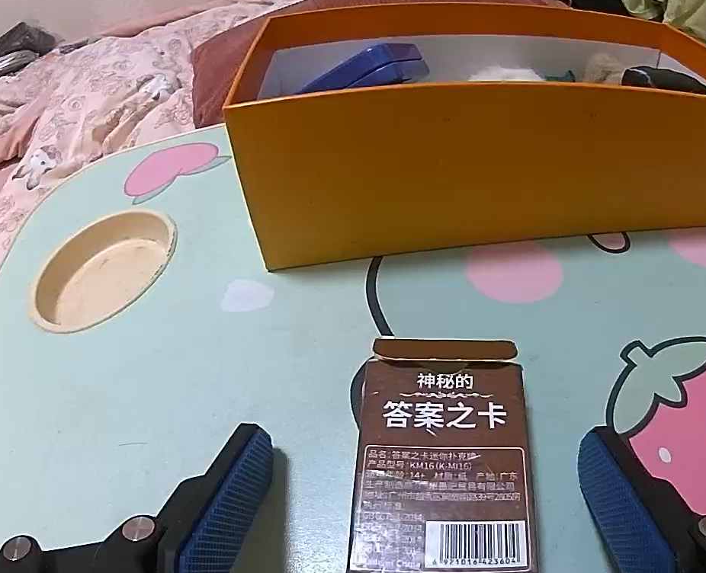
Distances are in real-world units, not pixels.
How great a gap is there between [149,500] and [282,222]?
0.10m

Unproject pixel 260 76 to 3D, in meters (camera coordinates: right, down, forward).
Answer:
(-0.041, -0.087, 0.180)

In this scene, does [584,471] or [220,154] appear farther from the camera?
[220,154]

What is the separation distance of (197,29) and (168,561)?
97.7 centimetres

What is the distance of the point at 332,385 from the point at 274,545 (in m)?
0.05

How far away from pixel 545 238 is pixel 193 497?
15.2cm

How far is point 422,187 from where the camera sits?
5.86 inches

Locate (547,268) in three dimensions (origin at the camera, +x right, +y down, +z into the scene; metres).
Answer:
(0.071, -0.007, 0.161)

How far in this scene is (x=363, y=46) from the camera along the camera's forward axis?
223mm

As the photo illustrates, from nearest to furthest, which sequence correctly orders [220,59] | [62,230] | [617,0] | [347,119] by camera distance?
[347,119] < [62,230] < [220,59] < [617,0]

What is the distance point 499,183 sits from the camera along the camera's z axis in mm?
149

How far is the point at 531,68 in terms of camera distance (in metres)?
0.23

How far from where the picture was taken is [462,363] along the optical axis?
4.56 inches

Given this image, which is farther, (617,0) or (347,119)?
(617,0)

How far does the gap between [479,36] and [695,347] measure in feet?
0.62

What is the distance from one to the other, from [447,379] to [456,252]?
7.0 cm

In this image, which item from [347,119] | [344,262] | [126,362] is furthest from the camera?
[344,262]

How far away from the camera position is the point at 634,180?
149 millimetres

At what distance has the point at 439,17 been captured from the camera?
0.708 feet

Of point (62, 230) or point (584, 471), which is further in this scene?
point (62, 230)

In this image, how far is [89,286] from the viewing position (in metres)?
0.19

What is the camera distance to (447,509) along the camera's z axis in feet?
0.29

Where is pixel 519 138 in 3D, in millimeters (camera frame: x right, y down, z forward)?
(51, -47, 135)
